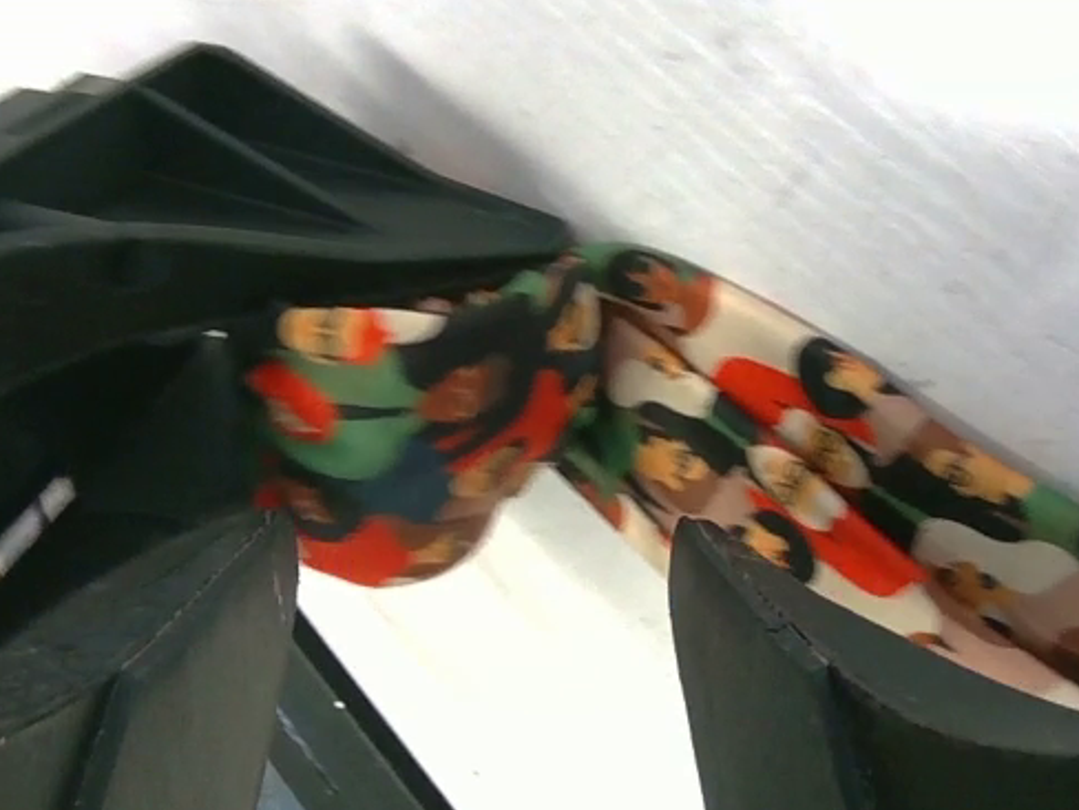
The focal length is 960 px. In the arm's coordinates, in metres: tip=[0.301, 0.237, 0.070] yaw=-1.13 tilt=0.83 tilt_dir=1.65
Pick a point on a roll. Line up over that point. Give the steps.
Roll: at (421, 430)
Where the gripper would land: (658, 419)
Gap right in the image ≈ -0.014 m
Gap up in the image ≈ 0.012 m
Image right, in the arm's axes = (cos(yaw), sin(yaw)) = (cos(-1.13), sin(-1.13)) = (0.427, -0.904)
Image up, in the arm's axes = (-sin(yaw), cos(yaw)) = (0.904, 0.427)
Move = gap right * image right + gap up * image up = -0.014 * (0.427, -0.904) + 0.012 * (0.904, 0.427) = (0.005, 0.018) m
New position = tip + move = (0.301, 0.237) + (0.005, 0.018) = (0.306, 0.255) m
Length of the move = sqrt(0.005^2 + 0.018^2) = 0.019 m
Lined up before moving (within 0.02 m)? 0.019 < 0.02, so yes
